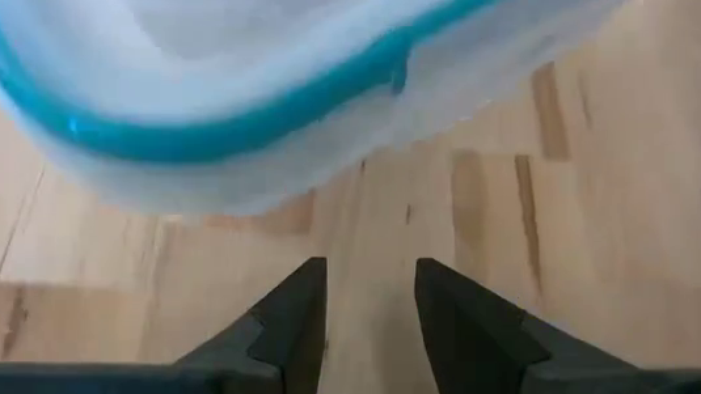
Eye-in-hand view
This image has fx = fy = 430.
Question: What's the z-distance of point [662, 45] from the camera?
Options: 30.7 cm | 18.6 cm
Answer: 18.6 cm

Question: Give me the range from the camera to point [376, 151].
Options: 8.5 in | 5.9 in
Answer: 5.9 in

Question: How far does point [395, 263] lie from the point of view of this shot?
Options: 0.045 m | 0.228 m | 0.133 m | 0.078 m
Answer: 0.133 m

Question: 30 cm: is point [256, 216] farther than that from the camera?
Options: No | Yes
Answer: No

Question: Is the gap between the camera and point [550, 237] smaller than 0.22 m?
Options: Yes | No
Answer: Yes

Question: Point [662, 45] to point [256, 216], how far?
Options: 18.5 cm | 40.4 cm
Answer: 18.5 cm

